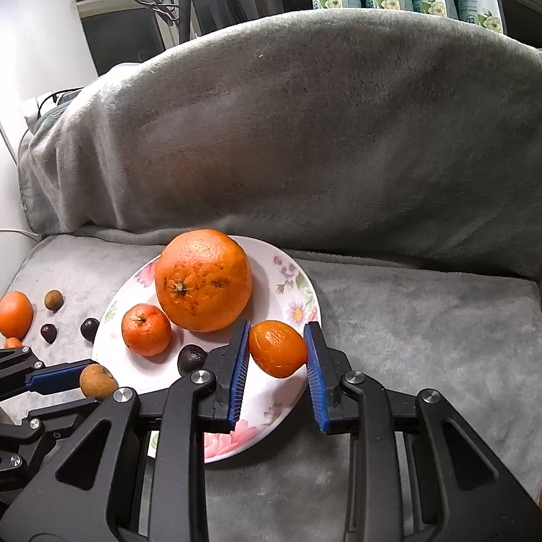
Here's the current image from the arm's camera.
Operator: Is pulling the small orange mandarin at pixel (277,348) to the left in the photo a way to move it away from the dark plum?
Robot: no
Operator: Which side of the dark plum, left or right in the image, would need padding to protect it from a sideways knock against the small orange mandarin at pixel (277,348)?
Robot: right
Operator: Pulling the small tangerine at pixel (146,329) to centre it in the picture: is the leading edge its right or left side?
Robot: right
